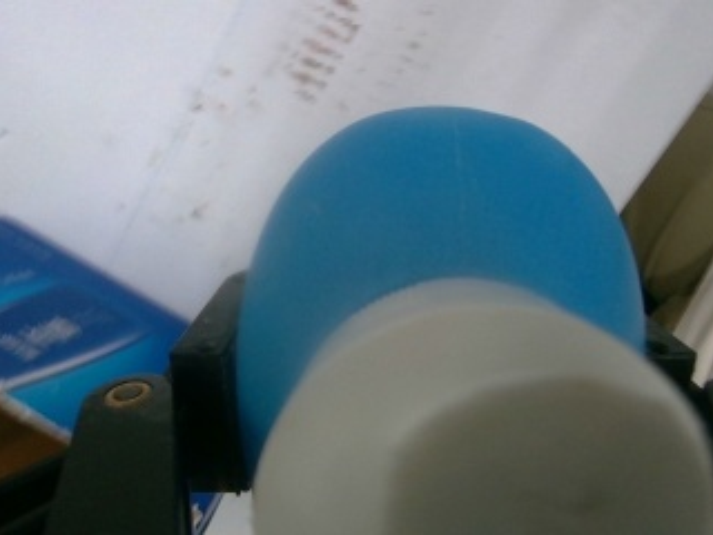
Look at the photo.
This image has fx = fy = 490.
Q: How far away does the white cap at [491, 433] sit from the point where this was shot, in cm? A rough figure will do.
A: 6 cm
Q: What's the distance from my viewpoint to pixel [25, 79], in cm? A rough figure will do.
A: 35 cm
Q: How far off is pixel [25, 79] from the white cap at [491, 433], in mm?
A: 421 mm
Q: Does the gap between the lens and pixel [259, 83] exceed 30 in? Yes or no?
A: no
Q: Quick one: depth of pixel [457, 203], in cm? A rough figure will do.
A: 9 cm
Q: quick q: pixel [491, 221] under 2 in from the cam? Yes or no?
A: no
